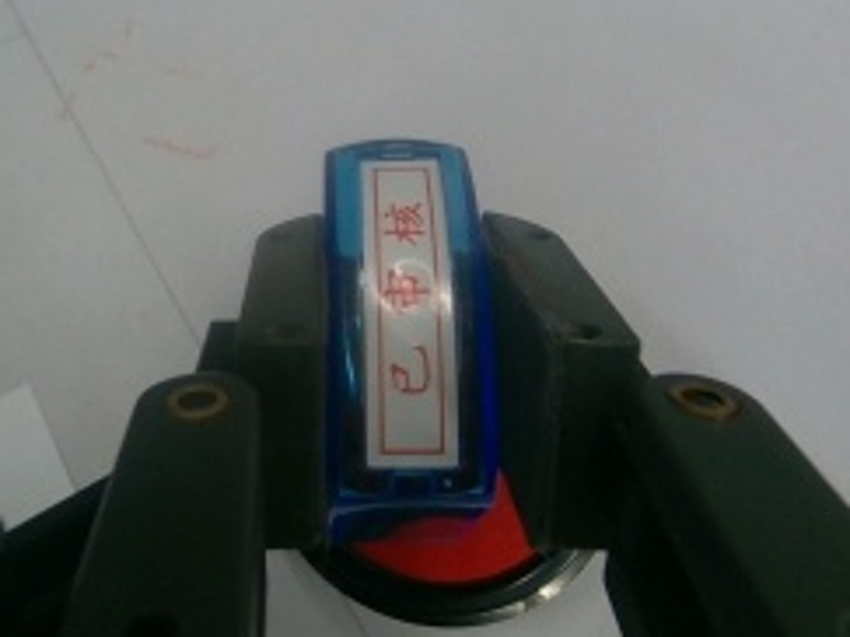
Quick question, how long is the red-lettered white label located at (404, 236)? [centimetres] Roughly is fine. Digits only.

4

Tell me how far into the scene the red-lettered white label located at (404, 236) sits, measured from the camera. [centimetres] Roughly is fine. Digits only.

9

